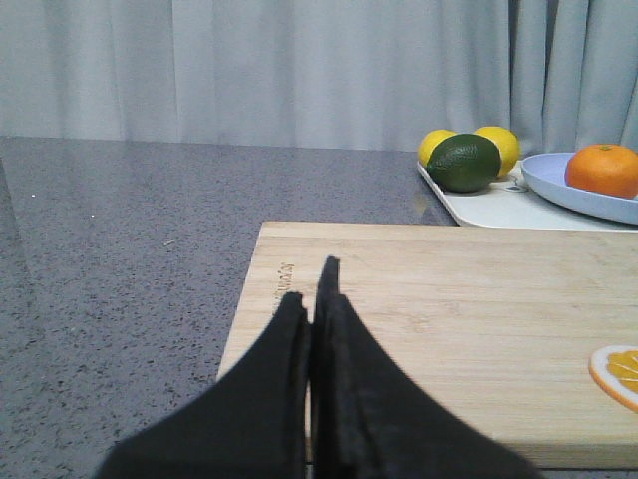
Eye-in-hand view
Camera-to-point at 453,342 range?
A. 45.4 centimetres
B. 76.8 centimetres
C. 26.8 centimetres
C.
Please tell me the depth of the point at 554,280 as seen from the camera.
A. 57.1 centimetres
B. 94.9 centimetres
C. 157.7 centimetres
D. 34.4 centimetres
D.
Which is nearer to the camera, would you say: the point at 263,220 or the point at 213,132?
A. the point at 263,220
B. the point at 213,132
A.
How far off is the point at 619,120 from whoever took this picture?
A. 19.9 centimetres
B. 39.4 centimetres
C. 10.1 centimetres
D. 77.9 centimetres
D.
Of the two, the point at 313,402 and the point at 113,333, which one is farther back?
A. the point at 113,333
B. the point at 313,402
A.
